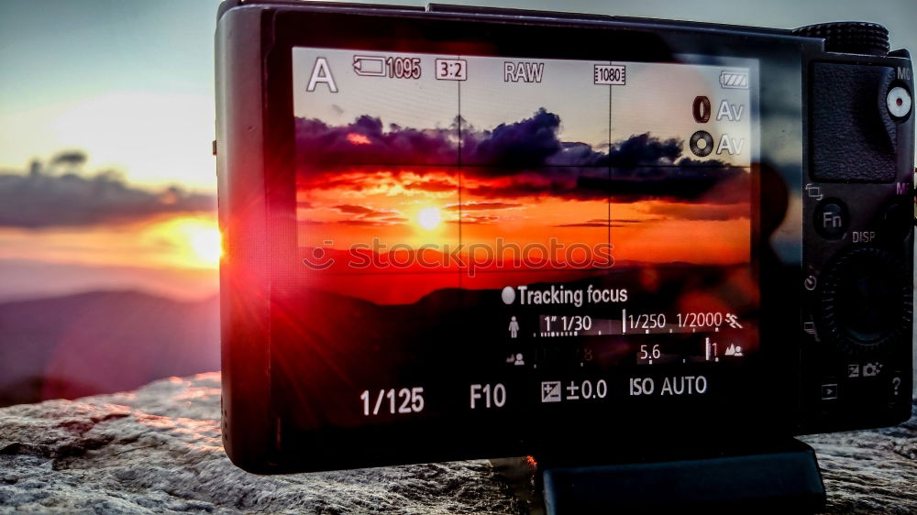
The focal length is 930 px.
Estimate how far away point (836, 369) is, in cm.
13.8
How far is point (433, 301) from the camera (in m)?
0.122
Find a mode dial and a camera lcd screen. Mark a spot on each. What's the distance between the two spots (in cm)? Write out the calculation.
Mode dial: pixel (849, 37), depth ~ 14.0 cm
Camera lcd screen: pixel (515, 234), depth ~ 12.3 cm
Offset in the image plane ~ 5.9 cm
Depth offset = 14.0 - 12.3 = 1.7 cm
Distance = sqrt(offset in the image plane**2 + depth offset**2) = sqrt(5.9**2 + 1.7**2) = 6.1 cm
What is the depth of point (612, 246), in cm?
12.6
